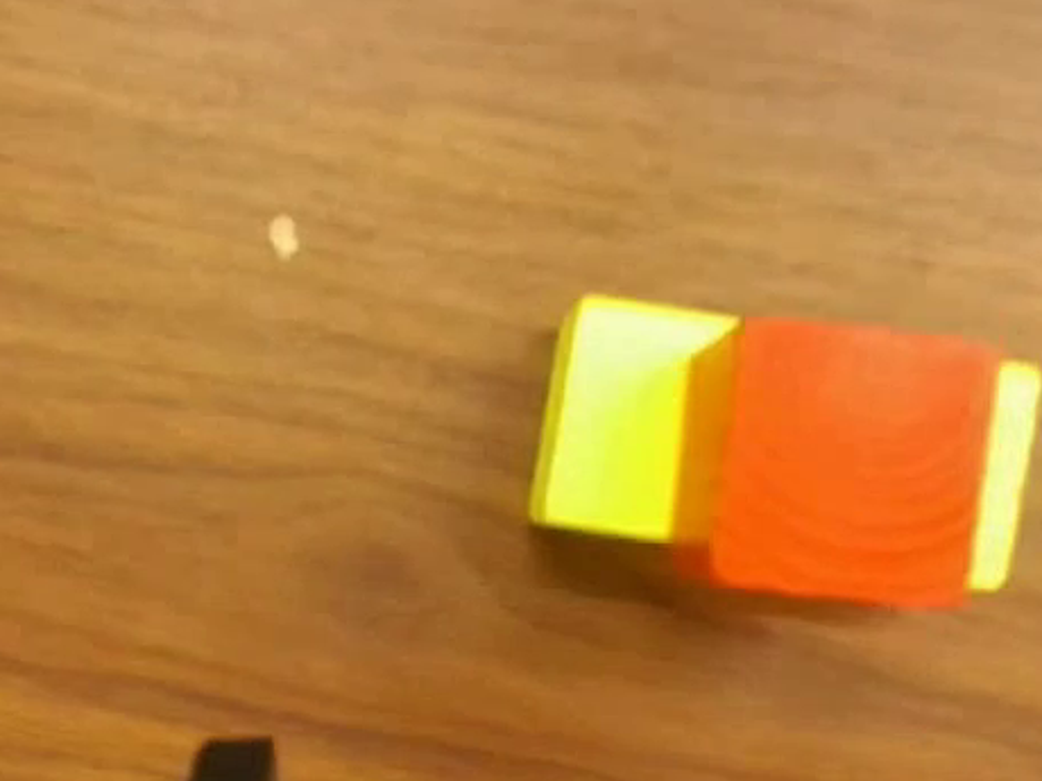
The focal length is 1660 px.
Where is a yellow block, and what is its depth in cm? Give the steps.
Pixel: (610, 444)
Edges: (611, 535), (652, 304)
Apparent size = √((652 - 611)² + (535 - 304)²) = 235 px
Actual size ≈ 3.1 cm
Depth = focal length · actual size / apparent size = 1660 · 3.1 / 235 = 21.9 cm
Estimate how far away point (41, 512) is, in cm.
25.1
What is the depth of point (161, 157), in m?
0.246
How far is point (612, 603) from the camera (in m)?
0.252
